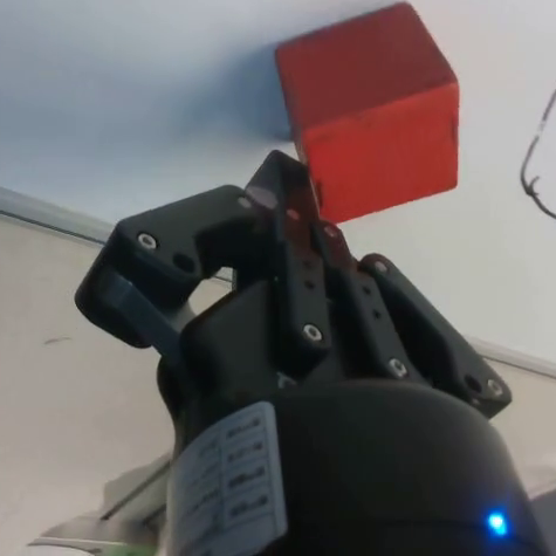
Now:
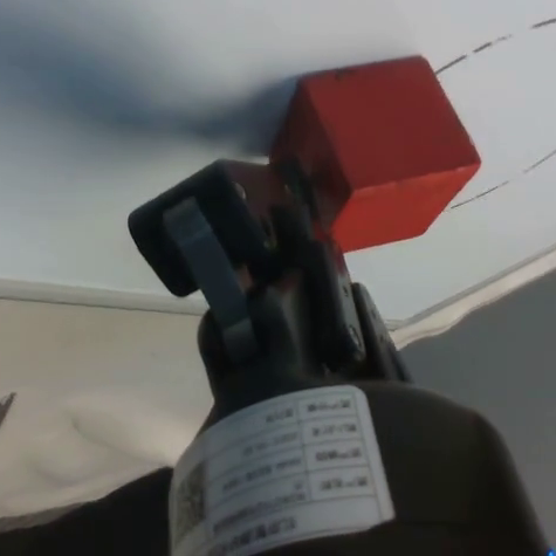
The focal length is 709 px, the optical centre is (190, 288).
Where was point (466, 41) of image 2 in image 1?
out of view
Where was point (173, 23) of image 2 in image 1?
out of view
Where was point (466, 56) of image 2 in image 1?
out of view
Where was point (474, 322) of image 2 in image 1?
out of view
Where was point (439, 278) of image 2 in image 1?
out of view
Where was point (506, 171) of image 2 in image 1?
out of view
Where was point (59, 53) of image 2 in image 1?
out of view
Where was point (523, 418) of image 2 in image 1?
out of view
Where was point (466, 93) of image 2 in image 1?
out of view
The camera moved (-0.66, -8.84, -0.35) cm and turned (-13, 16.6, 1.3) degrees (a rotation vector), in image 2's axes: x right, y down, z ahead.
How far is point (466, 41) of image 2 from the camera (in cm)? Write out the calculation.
Match in image 1: out of view, so can't triangulate
Depth by eye: about 26.5 cm
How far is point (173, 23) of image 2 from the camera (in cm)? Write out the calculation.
Match in image 1: out of view, so can't triangulate
Depth by eye: about 21.3 cm
